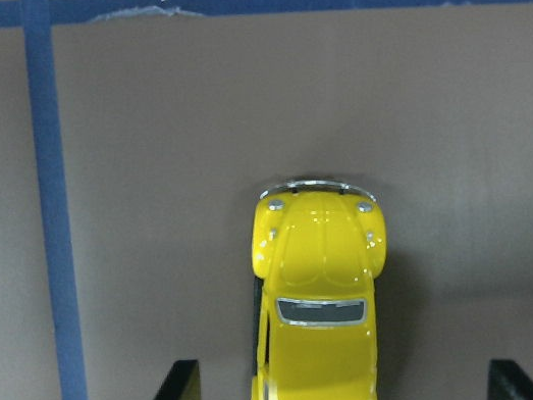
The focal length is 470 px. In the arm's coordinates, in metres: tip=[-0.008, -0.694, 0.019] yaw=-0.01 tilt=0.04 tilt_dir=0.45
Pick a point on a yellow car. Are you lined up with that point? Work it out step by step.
Yellow car: pixel (318, 238)
Going straight down, the gripper lands at: (341, 371)
Offset right in the picture ≈ -0.006 m
Offset up in the picture ≈ 0.046 m
Picture right, in the arm's axes = (cos(yaw), sin(yaw)) = (cos(-0.01), sin(-0.01)) = (1.000, -0.010)
Picture up, in the arm's axes = (-sin(yaw), cos(yaw)) = (0.010, 1.000)
Move = offset right × picture right + offset up × picture up = -0.006 × (1.000, -0.010) + 0.046 × (0.010, 1.000) = (-0.006, 0.046) m
New position = tip + move = (-0.008, -0.694) + (-0.006, 0.046) = (-0.014, -0.648) m
Distance to move = √((-0.006)² + 0.046²) = 0.046 m
Lined up (within 0.02 m)? 0.046 ≥ 0.02, so no
